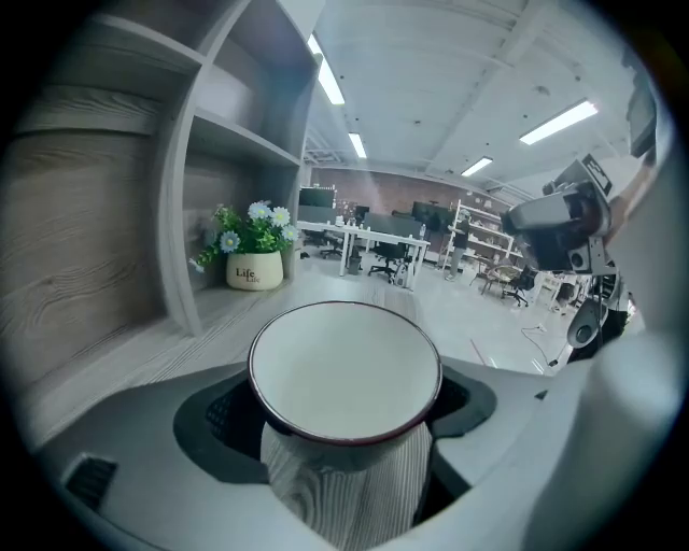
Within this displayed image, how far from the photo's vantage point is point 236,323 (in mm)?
215

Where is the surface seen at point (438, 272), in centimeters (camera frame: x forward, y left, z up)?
(374.4, -234.8, 0.1)

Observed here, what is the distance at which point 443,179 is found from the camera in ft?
12.189

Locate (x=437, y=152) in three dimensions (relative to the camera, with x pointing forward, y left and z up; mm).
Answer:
(2944, -2144, 2804)

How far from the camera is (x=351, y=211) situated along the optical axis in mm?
2624

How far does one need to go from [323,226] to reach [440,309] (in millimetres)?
2099

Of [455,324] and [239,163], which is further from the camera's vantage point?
[455,324]

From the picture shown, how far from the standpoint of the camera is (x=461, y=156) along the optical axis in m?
2.701

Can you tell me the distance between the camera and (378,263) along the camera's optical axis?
3.522m

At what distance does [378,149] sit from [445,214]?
2.484 m

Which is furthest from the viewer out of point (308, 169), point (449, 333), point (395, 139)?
point (308, 169)

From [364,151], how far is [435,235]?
2.958 m

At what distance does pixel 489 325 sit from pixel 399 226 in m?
1.851

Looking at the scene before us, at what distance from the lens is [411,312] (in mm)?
330

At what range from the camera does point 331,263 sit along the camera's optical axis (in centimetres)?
330.8

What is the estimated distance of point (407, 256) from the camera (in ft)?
8.430

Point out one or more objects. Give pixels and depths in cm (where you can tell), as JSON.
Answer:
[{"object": "white cup", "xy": [346, 370]}, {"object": "flowerpot", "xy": [255, 269], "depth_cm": 30.2}, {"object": "office desks", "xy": [370, 236], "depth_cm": 234.5}]

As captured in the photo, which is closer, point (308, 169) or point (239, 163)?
point (239, 163)
